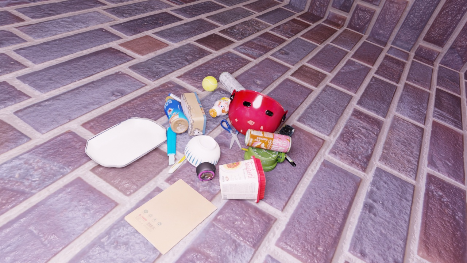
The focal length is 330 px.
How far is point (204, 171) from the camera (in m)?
0.997
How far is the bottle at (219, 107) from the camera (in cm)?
130.5
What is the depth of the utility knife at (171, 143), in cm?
110.2
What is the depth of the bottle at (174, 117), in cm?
120.8
